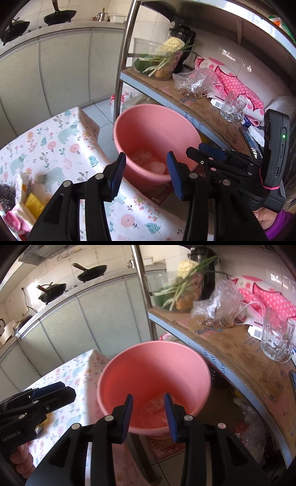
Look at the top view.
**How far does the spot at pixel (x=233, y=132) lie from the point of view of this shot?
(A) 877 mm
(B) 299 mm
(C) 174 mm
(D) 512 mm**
(B)

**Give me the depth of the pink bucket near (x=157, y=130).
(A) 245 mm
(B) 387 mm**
(B)

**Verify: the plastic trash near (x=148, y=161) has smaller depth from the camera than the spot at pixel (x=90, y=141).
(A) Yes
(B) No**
(B)

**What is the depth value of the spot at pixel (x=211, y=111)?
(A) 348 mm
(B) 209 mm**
(A)

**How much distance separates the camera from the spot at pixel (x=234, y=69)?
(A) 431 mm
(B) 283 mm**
(A)

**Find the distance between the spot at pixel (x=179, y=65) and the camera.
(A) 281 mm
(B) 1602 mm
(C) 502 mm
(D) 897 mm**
(C)

